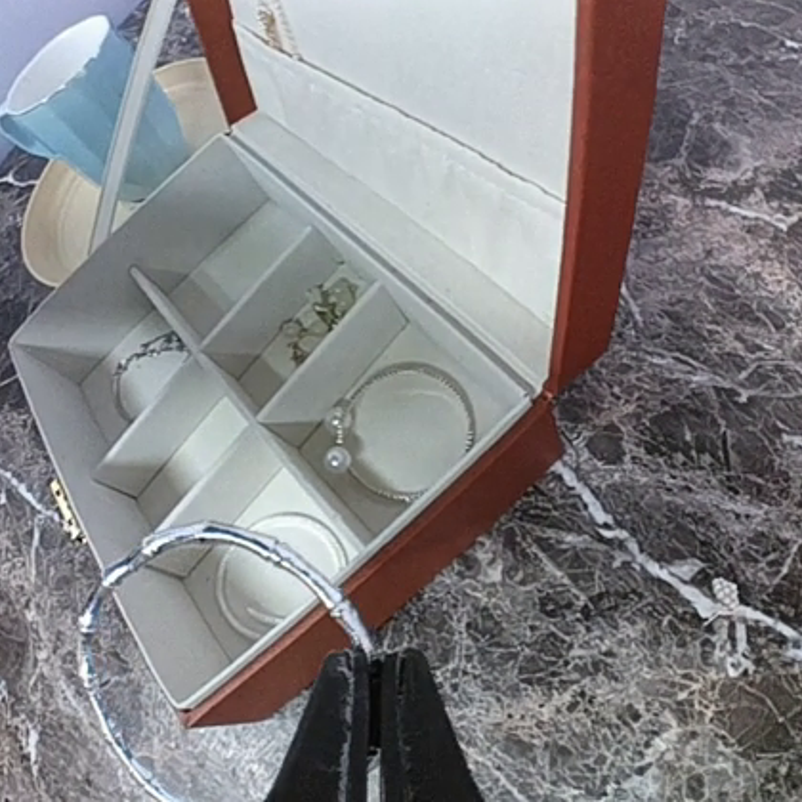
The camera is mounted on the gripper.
- If the robot kept only the left half of the image, would the pale blue mug at (60,105) still be visible?
= yes
- If an object sitting exactly at the photo's centre swapped places with the pale blue mug at (60,105), which way would the pale blue mug at (60,105) move, left or right?
= right
